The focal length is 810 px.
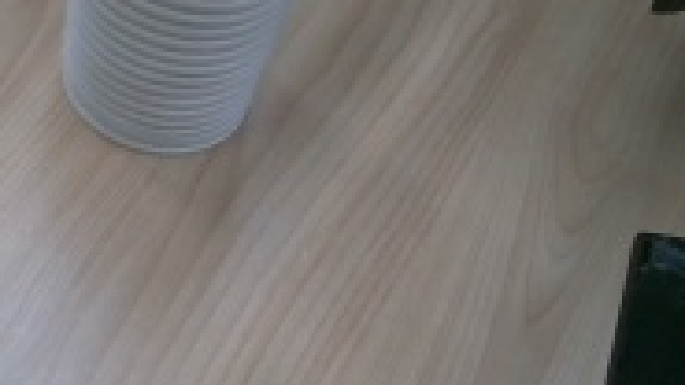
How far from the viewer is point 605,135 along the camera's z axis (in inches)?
14.46

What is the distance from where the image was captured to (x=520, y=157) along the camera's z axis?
344 mm

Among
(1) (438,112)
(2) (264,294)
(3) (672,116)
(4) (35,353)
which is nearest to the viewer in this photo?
(4) (35,353)

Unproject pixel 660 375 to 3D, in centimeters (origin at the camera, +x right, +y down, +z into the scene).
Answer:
(3.4, 2.0, 9.4)

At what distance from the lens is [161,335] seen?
0.247m

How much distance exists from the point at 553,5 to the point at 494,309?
0.174 metres

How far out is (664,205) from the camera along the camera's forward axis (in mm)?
355

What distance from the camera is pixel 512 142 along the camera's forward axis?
347 mm

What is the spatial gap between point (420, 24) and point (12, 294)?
8.48 inches

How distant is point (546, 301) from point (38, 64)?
205 millimetres

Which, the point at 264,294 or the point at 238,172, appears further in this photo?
the point at 238,172

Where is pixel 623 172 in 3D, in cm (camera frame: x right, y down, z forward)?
(11.2, -0.7, 35.8)

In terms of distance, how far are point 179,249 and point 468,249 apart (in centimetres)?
10.8

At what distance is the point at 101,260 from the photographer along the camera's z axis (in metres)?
0.254

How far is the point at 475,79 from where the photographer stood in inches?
14.20

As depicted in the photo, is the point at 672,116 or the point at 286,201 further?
the point at 672,116

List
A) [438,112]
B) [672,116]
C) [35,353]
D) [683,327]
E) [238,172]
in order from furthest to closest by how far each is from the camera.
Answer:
1. [672,116]
2. [438,112]
3. [238,172]
4. [35,353]
5. [683,327]

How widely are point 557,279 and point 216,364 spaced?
13.5 centimetres

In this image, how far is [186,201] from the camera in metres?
0.279

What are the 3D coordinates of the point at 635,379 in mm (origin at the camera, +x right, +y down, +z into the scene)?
(32, 21, 97)

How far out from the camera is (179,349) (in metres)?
0.246

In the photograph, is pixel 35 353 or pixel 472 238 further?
pixel 472 238
